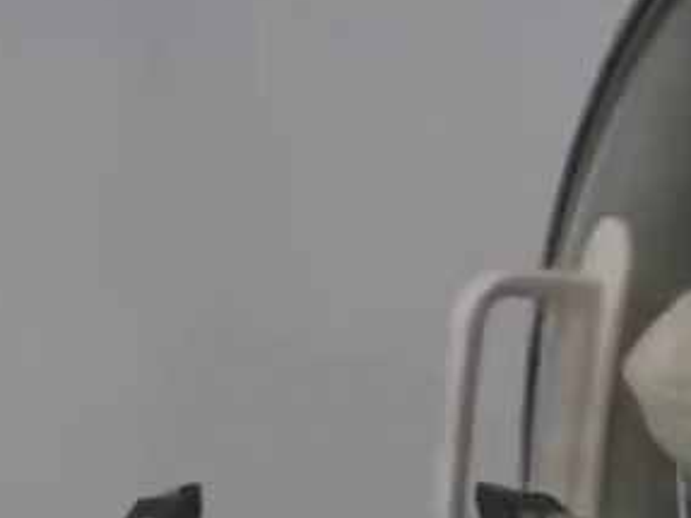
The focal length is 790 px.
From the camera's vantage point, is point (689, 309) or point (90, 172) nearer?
point (689, 309)

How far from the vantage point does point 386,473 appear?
1.892ft

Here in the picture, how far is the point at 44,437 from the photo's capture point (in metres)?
0.564

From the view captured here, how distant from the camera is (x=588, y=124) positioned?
1.107 ft

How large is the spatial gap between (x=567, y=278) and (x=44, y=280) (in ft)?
1.238

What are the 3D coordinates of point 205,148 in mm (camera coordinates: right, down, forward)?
(-99, -77, 558)

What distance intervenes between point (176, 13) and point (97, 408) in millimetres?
286

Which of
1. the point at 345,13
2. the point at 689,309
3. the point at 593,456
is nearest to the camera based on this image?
the point at 689,309

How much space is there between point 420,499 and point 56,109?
0.385m

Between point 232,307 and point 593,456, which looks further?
point 232,307

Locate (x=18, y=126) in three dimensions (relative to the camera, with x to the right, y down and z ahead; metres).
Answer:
(-0.234, -0.094, 0.557)

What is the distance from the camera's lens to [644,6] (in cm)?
28.1

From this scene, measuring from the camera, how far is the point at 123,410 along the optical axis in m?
0.565

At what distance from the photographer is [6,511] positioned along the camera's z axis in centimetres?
56.6

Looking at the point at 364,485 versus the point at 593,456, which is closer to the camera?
the point at 593,456

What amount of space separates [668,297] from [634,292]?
13mm

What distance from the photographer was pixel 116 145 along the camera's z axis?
55.8 cm

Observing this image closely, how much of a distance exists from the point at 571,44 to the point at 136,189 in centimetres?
31.9

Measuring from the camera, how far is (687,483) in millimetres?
342

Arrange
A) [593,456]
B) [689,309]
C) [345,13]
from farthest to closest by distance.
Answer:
[345,13]
[593,456]
[689,309]

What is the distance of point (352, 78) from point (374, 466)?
0.277 metres

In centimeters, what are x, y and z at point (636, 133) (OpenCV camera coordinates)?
(11.5, -4.9, 32.4)

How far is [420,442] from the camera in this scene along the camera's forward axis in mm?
577
